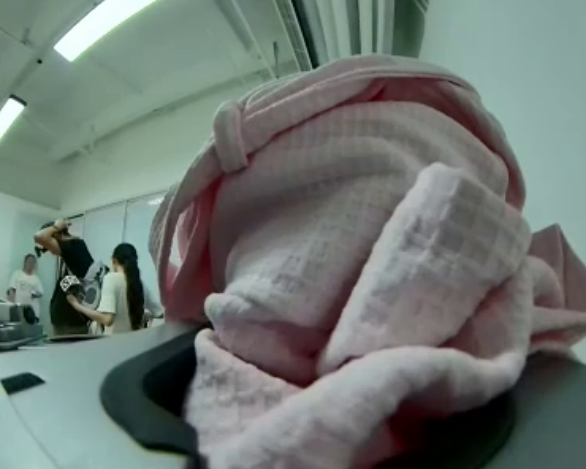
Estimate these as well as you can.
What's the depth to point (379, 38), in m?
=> 1.22
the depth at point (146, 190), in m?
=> 2.71
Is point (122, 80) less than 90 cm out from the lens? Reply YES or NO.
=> NO
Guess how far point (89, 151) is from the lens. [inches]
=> 120
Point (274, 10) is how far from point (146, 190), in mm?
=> 2501
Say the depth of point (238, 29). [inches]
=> 66
